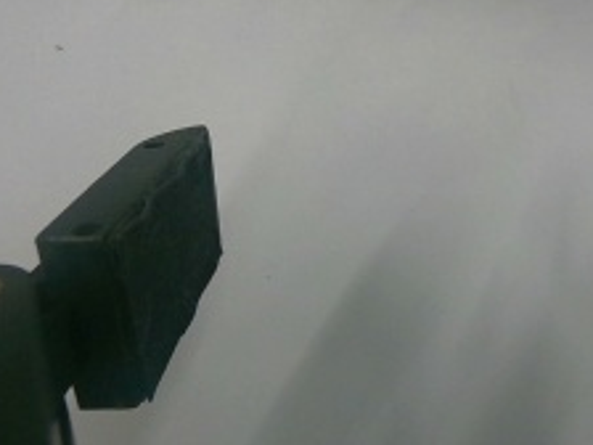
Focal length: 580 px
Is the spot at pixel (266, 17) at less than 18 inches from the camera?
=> yes
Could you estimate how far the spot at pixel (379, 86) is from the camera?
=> 6.4 inches
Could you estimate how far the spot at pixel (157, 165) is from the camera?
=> 3.5 inches
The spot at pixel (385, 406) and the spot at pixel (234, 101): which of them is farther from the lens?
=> the spot at pixel (234, 101)
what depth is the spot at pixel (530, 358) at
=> 4.7 inches
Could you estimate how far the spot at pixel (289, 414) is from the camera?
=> 4.9 inches
